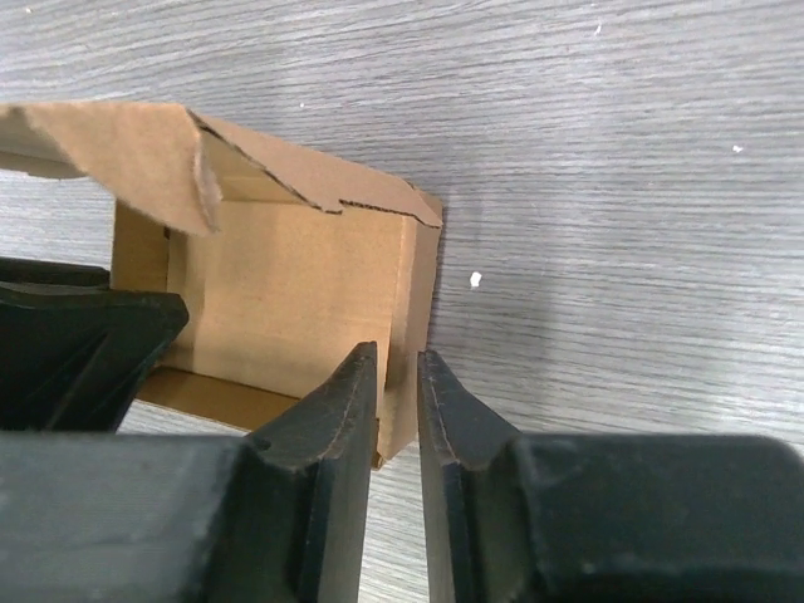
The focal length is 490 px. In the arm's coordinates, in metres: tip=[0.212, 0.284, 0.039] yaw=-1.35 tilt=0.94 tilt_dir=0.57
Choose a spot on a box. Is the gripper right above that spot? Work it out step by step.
Box: at (297, 250)
Going straight down, the gripper lands at: (394, 360)
Offset right in the picture ≈ -0.052 m
Offset up in the picture ≈ 0.037 m
Picture right, in the arm's axes = (cos(yaw), sin(yaw)) = (cos(-1.35), sin(-1.35)) = (0.219, -0.976)
Picture up, in the arm's axes = (-sin(yaw), cos(yaw)) = (0.976, 0.219)
Move = offset right · picture right + offset up · picture up = -0.052 · (0.219, -0.976) + 0.037 · (0.976, 0.219) = (0.025, 0.059) m
Goal = tip + move = (0.212, 0.284) + (0.025, 0.059) = (0.237, 0.343) m
Distance to move = √(0.025² + 0.059²) = 0.064 m
Lined up (within 0.02 m)? 0.064 ≥ 0.02, so no
